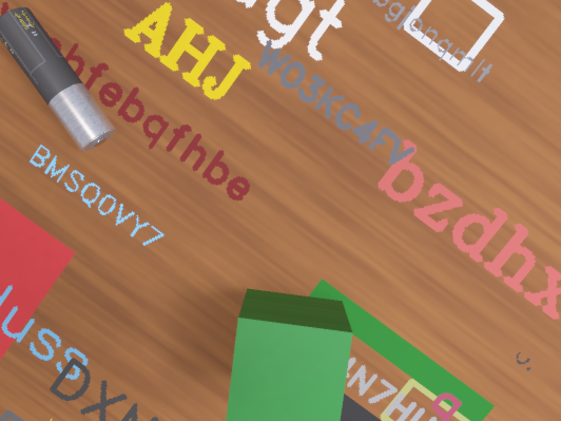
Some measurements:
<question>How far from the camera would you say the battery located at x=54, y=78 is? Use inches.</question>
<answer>9.4 in</answer>
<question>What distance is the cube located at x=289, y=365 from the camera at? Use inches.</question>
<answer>8.7 in</answer>
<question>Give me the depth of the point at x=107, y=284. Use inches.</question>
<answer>10.5 in</answer>
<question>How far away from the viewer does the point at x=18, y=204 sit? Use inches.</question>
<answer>10.3 in</answer>
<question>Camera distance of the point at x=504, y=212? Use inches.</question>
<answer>10.2 in</answer>
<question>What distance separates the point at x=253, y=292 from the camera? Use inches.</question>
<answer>10.2 in</answer>
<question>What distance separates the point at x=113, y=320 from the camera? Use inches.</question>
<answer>10.5 in</answer>
